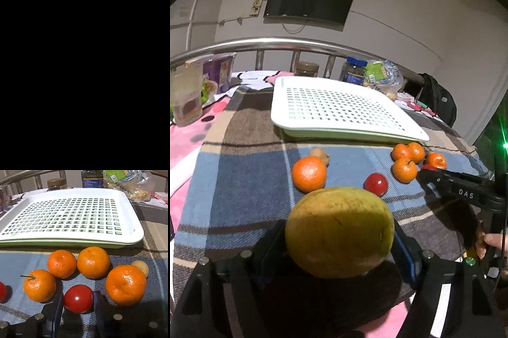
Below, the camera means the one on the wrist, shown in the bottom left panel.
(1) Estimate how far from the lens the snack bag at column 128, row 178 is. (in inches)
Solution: 12.2
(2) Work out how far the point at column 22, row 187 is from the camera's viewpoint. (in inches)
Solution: 22.6
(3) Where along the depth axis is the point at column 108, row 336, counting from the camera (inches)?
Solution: 2.4
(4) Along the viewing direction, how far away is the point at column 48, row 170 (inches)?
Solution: 18.7
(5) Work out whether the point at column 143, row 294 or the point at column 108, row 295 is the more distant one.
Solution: point at column 108, row 295
